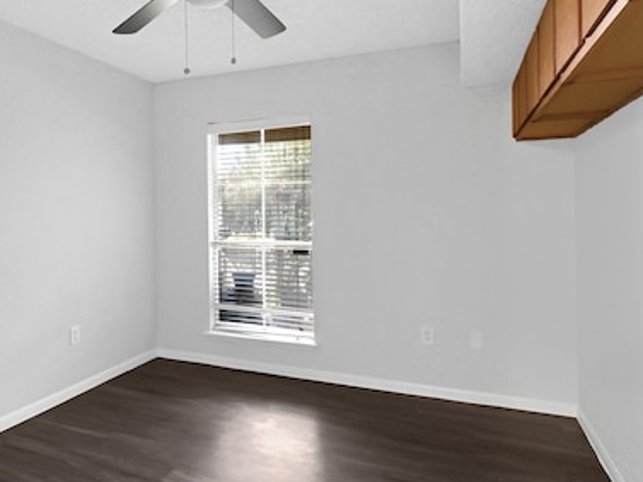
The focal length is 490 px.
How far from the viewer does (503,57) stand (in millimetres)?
2918

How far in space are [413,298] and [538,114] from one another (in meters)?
1.61

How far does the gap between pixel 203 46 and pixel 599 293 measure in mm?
2915

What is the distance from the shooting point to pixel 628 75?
6.38 ft

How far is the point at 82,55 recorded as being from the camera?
11.2 ft

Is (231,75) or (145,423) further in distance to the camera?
(231,75)

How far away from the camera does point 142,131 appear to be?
165 inches

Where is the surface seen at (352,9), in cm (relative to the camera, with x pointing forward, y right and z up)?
(295, 16, 139)

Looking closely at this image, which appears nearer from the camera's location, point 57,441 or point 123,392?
point 57,441

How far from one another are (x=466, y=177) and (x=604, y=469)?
187 centimetres

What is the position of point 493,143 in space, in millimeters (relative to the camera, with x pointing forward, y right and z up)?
(3621, 1147, 677)

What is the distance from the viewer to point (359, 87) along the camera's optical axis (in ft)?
12.6

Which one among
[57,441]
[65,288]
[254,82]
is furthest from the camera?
[254,82]

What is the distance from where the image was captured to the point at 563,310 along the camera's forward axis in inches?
140

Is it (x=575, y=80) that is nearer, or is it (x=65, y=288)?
(x=575, y=80)

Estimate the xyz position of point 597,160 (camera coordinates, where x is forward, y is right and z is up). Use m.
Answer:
(2.97, 1.46, 0.44)

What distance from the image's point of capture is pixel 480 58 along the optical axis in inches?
116

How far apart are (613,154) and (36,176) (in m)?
3.38

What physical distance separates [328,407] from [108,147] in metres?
2.63

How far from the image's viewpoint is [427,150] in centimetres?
373

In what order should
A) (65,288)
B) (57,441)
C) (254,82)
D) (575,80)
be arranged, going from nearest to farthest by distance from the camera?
(575,80), (57,441), (65,288), (254,82)

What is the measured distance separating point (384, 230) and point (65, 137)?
2.49 m

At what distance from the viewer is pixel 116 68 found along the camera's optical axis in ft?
12.5
